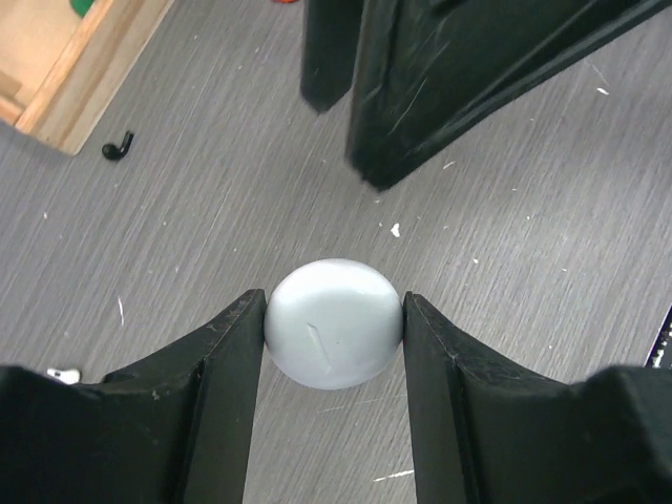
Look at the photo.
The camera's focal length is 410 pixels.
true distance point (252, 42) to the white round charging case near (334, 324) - 32 centimeters
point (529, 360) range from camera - 29 centimeters
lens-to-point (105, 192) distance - 37 centimeters
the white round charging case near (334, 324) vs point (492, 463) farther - The white round charging case near (334, 324)
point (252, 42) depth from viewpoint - 36 centimeters
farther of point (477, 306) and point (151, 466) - Point (477, 306)
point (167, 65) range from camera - 37 centimeters
